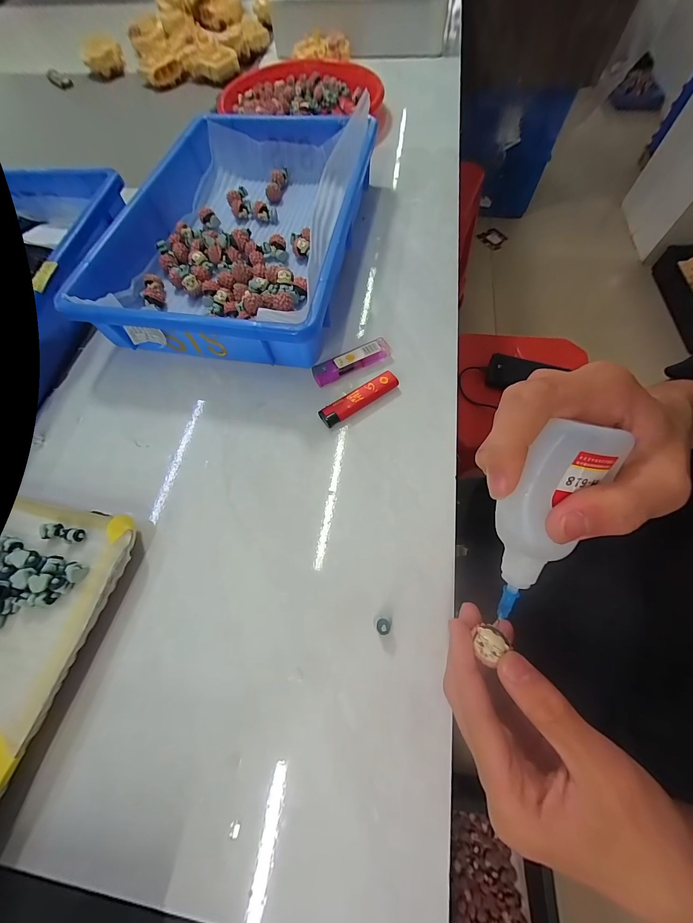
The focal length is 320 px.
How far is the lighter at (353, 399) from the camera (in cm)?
29.3
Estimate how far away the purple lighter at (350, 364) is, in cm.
31.2
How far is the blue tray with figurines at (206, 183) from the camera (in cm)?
36.3
